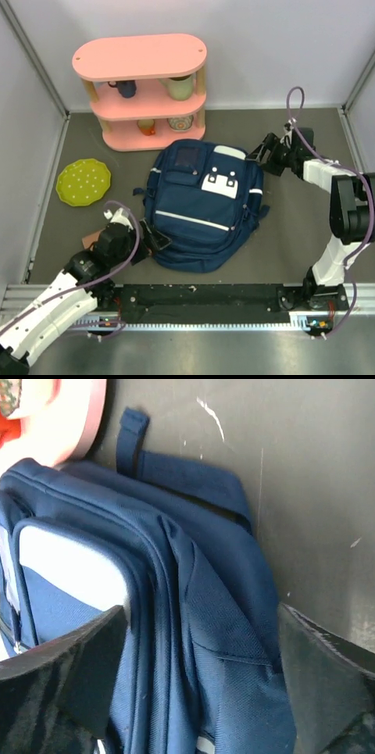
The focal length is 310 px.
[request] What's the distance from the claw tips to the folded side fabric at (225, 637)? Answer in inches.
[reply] 0.8 inches
